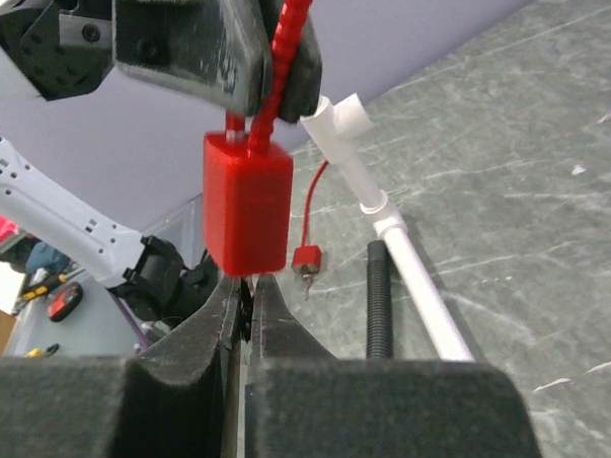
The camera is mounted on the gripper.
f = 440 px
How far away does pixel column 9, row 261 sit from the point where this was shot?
~1313mm.
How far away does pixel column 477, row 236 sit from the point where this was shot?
~469mm.
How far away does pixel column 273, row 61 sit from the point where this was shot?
~89mm.
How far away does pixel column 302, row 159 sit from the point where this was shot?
~729mm.
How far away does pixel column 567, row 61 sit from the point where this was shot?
~556mm.
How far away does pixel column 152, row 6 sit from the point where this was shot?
~129mm.
